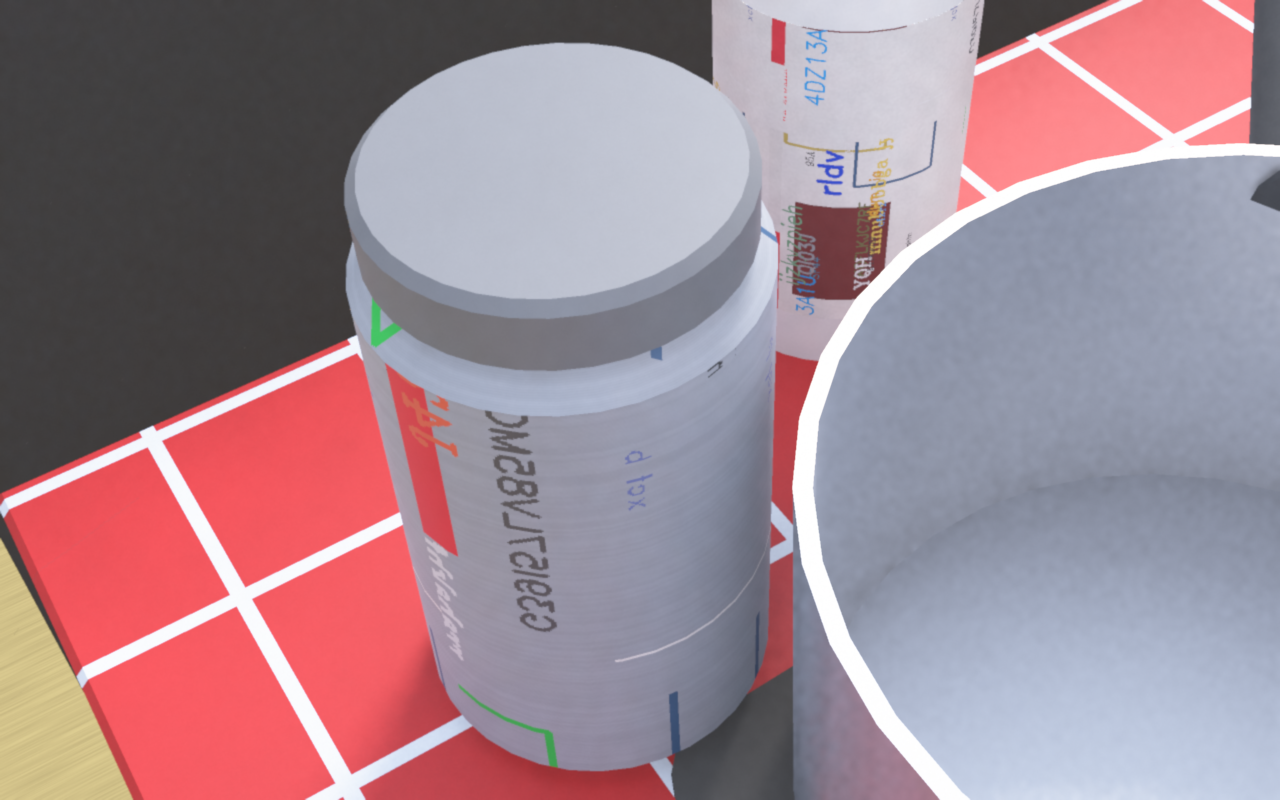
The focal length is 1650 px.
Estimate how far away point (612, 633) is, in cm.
29.4
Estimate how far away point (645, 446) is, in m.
0.26
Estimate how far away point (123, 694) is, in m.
0.35
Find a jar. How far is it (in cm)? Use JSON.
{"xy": [575, 391], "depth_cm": 25.0}
